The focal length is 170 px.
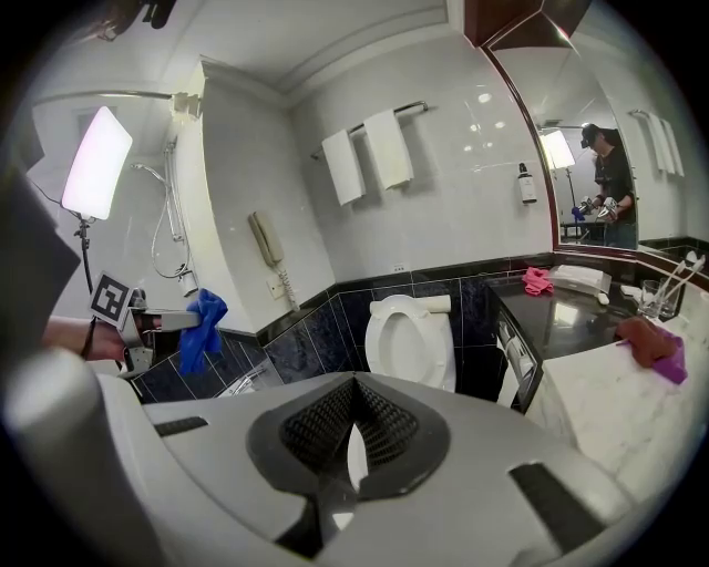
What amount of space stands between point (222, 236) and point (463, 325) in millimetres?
1141

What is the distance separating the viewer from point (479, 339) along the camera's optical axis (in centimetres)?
76.6

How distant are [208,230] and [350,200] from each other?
0.601 meters

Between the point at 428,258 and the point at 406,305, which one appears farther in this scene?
the point at 428,258

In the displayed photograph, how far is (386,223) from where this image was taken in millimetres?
782

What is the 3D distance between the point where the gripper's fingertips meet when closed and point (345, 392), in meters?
0.017

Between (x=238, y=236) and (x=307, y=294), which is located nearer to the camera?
(x=238, y=236)

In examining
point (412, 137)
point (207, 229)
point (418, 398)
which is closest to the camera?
point (418, 398)

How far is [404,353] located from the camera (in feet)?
2.326

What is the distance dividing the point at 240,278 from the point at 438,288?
86.1 cm

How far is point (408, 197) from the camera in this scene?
2.280ft

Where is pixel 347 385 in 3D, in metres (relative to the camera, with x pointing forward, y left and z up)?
(0.096, 0.005, -0.061)

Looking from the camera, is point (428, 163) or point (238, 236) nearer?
point (238, 236)

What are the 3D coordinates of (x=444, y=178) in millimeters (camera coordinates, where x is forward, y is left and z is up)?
(598, -386, 478)

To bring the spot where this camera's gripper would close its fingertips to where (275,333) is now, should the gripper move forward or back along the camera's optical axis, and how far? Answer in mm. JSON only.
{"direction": "forward", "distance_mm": 520}

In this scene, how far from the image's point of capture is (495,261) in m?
0.620

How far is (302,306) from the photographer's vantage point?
783 millimetres

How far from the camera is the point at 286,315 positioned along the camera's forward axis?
690mm

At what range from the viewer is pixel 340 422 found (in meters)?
0.087

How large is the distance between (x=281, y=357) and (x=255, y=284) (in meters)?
0.319

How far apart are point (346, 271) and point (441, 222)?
573mm

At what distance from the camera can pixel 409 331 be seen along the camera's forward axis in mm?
689

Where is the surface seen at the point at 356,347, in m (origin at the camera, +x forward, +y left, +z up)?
(1.163, -0.002, -0.423)

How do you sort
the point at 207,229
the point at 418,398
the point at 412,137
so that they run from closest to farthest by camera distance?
1. the point at 418,398
2. the point at 207,229
3. the point at 412,137

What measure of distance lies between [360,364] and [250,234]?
111.3cm

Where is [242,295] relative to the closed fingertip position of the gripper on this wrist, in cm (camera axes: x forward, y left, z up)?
(42.3, 40.0, 3.0)

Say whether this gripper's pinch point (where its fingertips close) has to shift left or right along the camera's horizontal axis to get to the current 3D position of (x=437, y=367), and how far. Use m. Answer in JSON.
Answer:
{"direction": "right", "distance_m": 0.345}
